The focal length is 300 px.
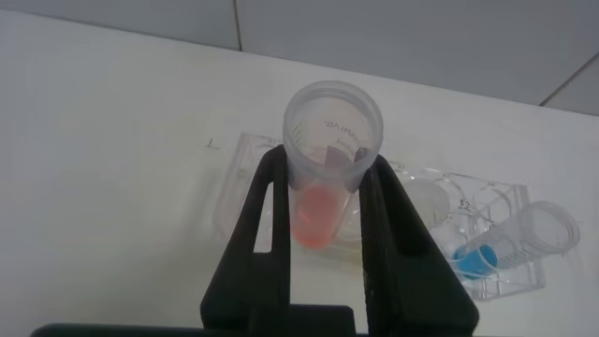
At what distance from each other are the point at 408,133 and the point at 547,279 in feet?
0.64

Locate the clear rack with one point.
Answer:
(238, 191)

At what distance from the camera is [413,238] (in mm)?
85

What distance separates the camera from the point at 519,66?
350mm

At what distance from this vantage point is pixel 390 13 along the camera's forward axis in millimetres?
328

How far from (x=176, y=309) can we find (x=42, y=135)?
0.836ft

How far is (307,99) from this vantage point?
0.11m

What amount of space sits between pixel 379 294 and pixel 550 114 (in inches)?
17.30

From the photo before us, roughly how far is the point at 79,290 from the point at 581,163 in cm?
53.6

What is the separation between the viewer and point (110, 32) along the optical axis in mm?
423

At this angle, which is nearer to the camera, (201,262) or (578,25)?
(201,262)

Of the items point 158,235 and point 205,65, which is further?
point 205,65

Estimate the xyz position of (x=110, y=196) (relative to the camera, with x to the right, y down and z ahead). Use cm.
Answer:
(-18.8, 2.4, 30.5)

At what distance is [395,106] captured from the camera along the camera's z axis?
377 mm

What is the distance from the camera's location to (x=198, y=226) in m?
0.29

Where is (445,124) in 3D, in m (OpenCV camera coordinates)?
(0.178, -0.057, 0.365)

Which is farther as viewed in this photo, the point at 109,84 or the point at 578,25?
the point at 109,84

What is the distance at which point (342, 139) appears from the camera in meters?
0.12

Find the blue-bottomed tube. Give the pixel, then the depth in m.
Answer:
(487, 253), 0.219 m
